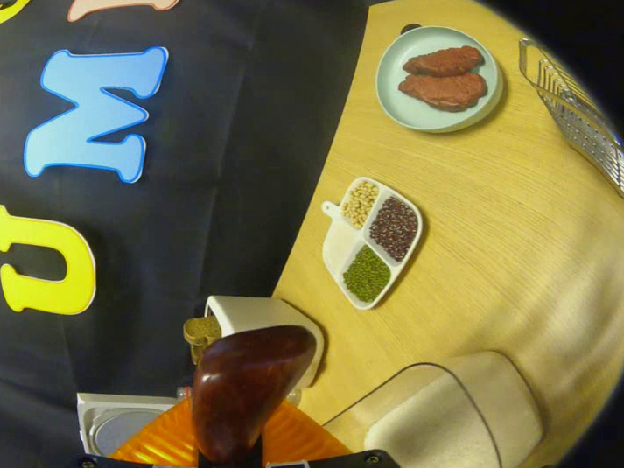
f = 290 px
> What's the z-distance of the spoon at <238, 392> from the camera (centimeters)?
approx. 6.4 cm
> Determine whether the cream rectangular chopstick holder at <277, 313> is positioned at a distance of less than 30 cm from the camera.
no
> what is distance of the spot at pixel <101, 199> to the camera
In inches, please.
approx. 18.3 in
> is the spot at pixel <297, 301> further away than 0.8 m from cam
no
